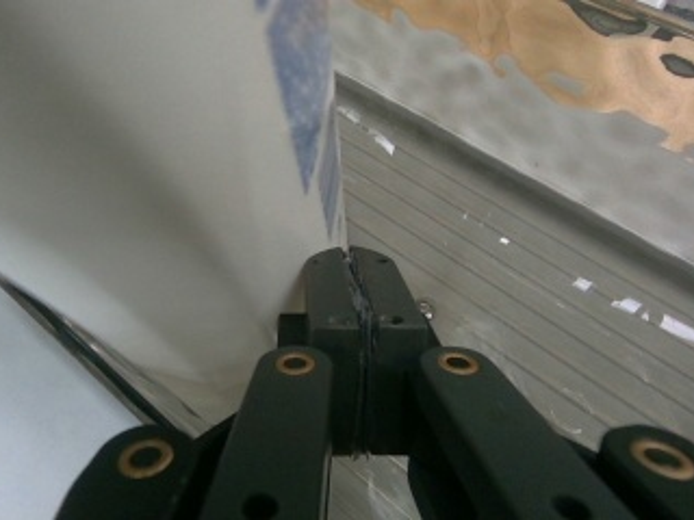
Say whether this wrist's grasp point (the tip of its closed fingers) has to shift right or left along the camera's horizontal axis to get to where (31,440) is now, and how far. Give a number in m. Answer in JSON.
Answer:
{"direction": "left", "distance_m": 0.104}

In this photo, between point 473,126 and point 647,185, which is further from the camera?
point 473,126

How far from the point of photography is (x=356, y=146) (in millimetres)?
201

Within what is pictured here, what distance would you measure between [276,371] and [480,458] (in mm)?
30

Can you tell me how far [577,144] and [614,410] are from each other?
9.0 centimetres

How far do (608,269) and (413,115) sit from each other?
0.322 ft

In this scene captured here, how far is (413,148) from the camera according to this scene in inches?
7.94

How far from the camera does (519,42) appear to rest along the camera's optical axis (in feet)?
0.511

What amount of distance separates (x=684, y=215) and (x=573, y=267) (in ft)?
0.122

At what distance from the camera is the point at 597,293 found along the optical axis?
175 millimetres

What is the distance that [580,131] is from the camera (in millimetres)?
168

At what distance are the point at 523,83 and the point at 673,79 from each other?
43 millimetres

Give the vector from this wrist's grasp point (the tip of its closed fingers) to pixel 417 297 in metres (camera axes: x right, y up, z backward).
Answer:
(0.026, -0.007, -0.060)

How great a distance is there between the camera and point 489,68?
6.71 inches

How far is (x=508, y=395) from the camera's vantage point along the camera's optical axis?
2.58 inches

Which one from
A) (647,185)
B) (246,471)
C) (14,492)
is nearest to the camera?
(246,471)

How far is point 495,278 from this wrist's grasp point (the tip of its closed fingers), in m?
0.085

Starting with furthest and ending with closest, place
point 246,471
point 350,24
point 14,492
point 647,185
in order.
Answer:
point 350,24, point 647,185, point 14,492, point 246,471

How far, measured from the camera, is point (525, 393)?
0.160 meters

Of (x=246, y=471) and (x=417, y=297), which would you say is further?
(x=417, y=297)

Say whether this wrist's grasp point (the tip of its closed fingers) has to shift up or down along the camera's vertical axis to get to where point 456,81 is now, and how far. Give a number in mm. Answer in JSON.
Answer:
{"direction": "up", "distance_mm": 75}

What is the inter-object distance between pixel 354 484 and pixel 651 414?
9.7 centimetres

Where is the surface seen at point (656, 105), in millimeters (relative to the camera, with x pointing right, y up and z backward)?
(90, 45, -146)

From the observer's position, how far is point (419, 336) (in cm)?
8.2

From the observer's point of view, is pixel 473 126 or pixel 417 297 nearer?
pixel 417 297

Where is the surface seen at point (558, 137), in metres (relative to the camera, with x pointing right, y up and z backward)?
(0.075, 0.044, -0.175)

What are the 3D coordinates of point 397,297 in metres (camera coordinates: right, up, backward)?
(0.009, -0.007, -0.090)
